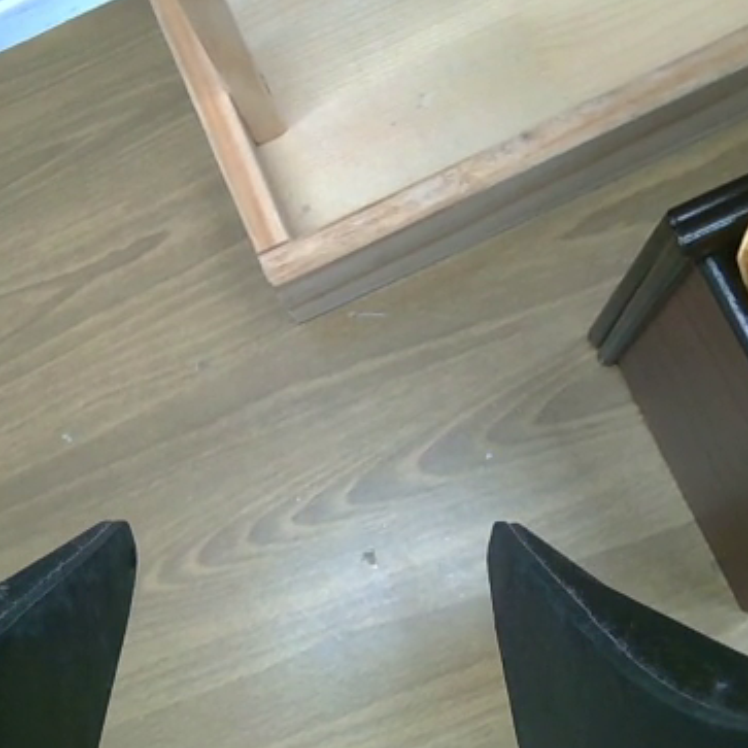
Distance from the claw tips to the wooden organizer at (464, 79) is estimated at 32 cm.
